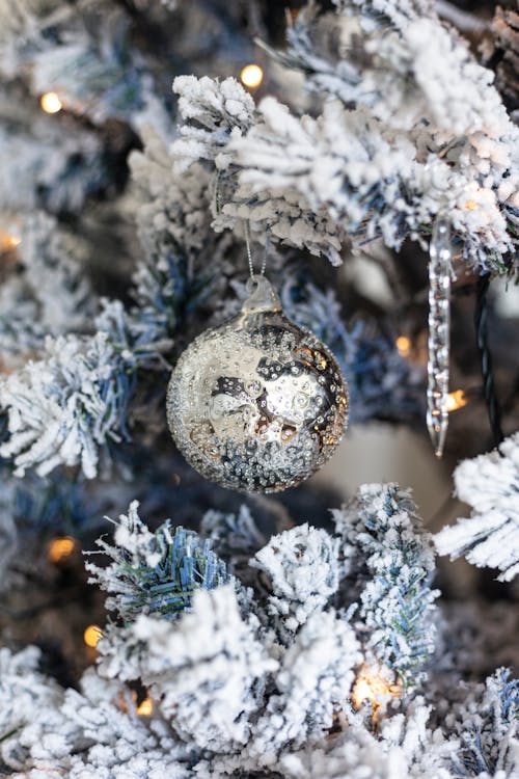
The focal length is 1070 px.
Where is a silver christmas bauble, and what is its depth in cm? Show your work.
Position in the image: (256, 399)
Endpoints: (252, 490), (263, 276)
Size in pixels = √((263 − 252)² + (490 − 276)²) = 214 px
Physical size ≈ 9.4 cm
Distance = focal length × physical size ÷ size in pixels = 1070 × 9.4 ÷ 214 = 47.0 cm
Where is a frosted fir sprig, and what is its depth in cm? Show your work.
Position in the image: (390, 578)
Endpoints: (372, 484), (411, 686)
Size in pixels = √((411 − 372)² + (686 − 484)²) = 206 px
Physical size ≈ 9.0 cm
Distance = focal length × physical size ÷ size in pixels = 1070 × 9.0 ÷ 206 = 46.7 cm
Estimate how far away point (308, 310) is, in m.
0.572
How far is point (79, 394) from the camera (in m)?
0.514
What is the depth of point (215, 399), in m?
0.467
